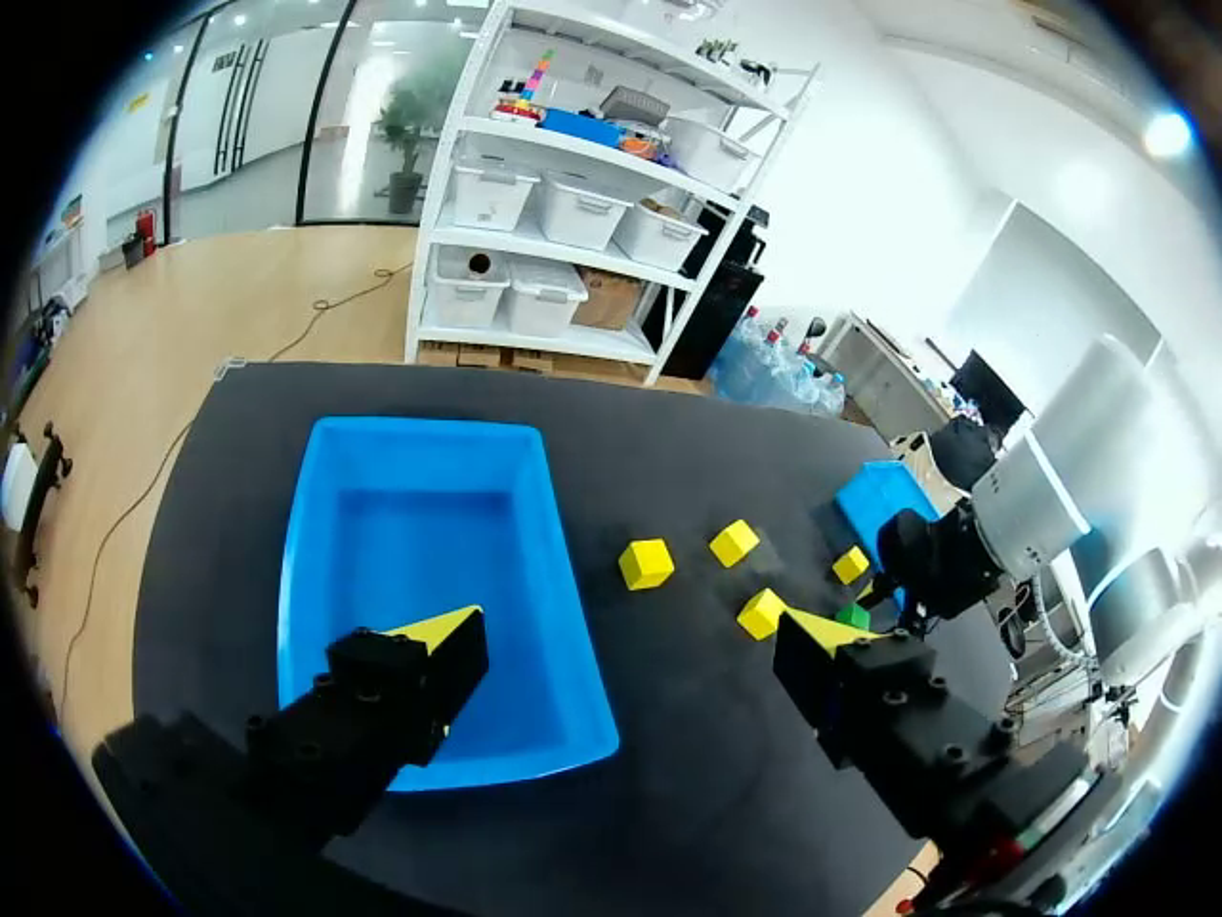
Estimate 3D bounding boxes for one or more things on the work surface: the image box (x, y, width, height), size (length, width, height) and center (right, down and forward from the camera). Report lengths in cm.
1. yellow cube: [619, 539, 55, 51]; [3.3, 3.1, 2.9]; [2.6, 8.8, 31.7] cm
2. yellow cube: [737, 588, 50, 52]; [3.6, 3.0, 3.2]; [12.9, 13.9, 32.0] cm
3. yellow cube: [710, 520, 50, 47]; [3.0, 2.8, 3.1]; [11.5, 8.3, 36.7] cm

